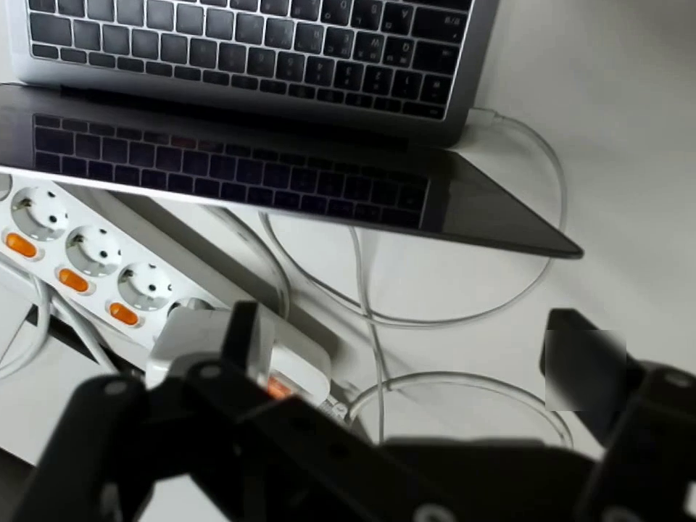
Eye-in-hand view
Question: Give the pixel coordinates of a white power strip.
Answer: <128, 246>

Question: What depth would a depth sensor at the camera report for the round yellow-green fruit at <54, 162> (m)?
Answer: Not visible

